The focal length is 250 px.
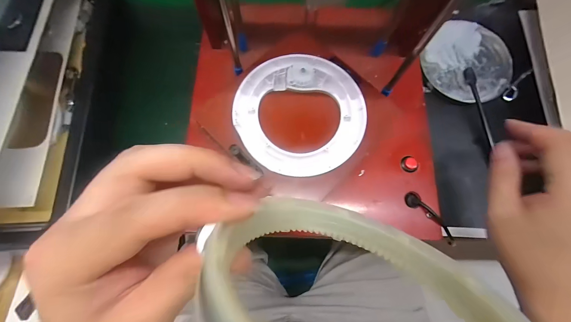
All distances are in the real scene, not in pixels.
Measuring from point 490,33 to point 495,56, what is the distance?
35 millimetres

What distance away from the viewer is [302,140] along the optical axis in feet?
0.842

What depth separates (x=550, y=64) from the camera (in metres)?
0.311

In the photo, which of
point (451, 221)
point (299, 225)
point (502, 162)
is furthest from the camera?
point (451, 221)

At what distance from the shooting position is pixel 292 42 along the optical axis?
30.2 cm

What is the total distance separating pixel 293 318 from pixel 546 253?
1.177ft

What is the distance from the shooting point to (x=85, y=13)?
29.1 centimetres

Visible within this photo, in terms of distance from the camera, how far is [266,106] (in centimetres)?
26.4

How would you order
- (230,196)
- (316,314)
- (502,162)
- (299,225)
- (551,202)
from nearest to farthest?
1. (230,196)
2. (299,225)
3. (551,202)
4. (502,162)
5. (316,314)

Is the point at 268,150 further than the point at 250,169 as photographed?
Yes

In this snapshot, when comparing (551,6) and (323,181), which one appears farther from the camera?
(551,6)

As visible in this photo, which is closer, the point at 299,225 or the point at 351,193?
the point at 299,225

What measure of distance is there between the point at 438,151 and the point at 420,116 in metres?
0.083

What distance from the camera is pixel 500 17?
1.381ft

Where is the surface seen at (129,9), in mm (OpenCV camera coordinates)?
(-215, -209, 349)

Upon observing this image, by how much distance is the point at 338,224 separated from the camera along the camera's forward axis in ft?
0.519

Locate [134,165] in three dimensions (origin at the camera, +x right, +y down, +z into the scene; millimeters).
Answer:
(-70, 2, 118)

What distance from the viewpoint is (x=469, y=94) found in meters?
0.351

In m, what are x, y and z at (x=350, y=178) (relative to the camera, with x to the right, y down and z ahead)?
(0.071, 0.019, 0.279)

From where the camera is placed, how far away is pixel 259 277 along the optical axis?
1.748 feet

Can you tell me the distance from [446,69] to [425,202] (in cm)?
21.8

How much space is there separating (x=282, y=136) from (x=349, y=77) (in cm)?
9.8

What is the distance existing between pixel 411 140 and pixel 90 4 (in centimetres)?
40.0
